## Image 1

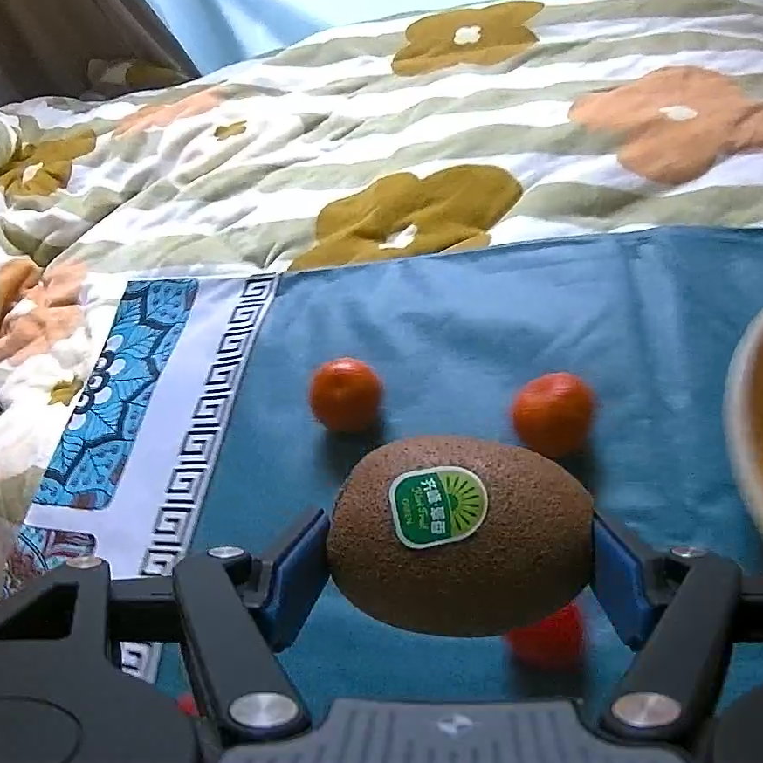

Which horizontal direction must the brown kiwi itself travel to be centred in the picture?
left
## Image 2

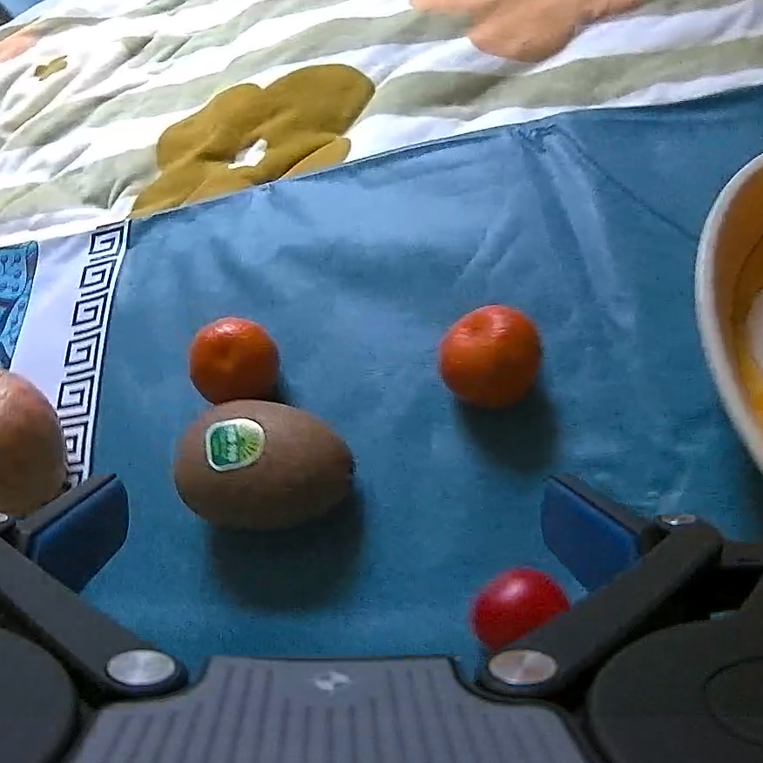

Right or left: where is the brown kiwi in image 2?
left
